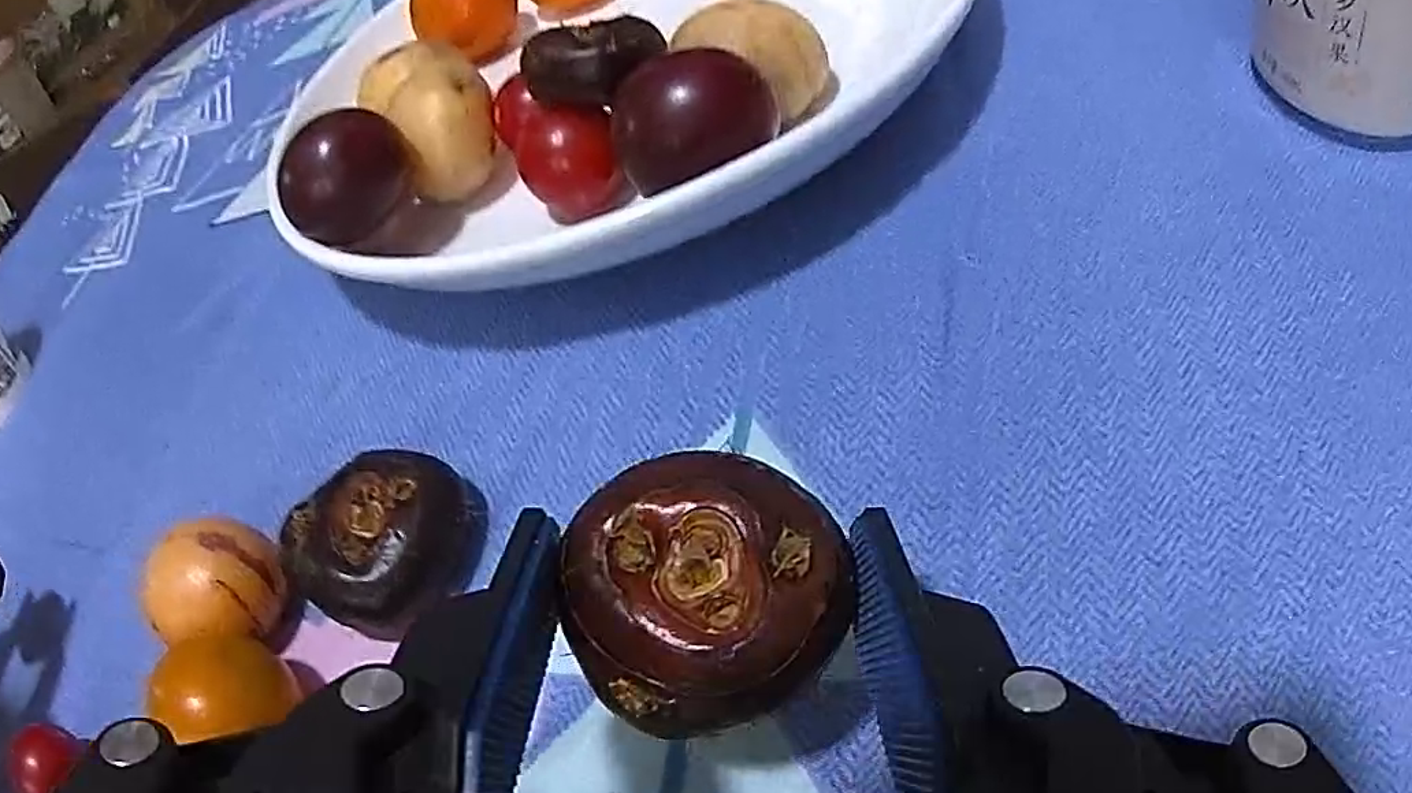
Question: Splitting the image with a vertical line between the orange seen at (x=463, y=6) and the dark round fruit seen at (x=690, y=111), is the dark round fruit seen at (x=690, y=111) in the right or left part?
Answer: Right

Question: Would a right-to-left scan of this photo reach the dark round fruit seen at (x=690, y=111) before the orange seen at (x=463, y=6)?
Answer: Yes

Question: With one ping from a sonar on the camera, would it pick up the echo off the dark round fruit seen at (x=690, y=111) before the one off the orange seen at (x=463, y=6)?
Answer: Yes

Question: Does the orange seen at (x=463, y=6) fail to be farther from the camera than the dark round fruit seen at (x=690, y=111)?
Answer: No

